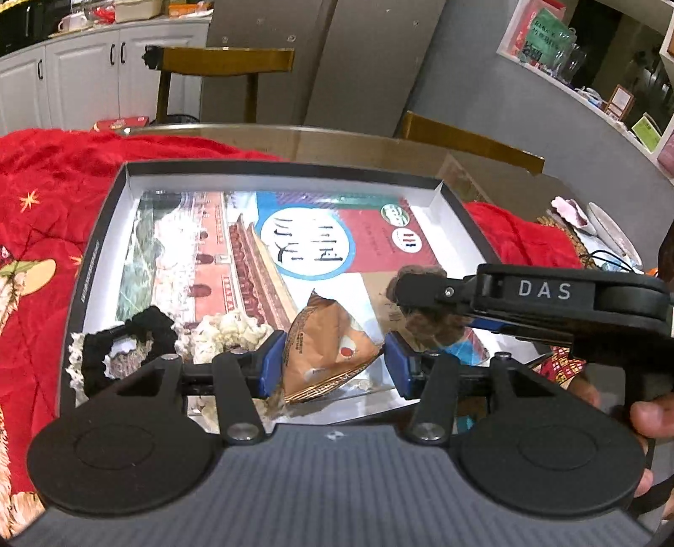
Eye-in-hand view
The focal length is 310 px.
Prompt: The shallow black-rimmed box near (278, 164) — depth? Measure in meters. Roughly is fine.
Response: 0.26 meters

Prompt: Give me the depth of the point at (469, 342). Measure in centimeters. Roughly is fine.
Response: 23 centimeters

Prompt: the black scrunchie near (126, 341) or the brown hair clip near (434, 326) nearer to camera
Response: the black scrunchie

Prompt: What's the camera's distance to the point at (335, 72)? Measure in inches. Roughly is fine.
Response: 44 inches

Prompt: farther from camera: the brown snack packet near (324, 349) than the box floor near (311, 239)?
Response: no

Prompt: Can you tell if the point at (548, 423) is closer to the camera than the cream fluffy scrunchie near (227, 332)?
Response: yes

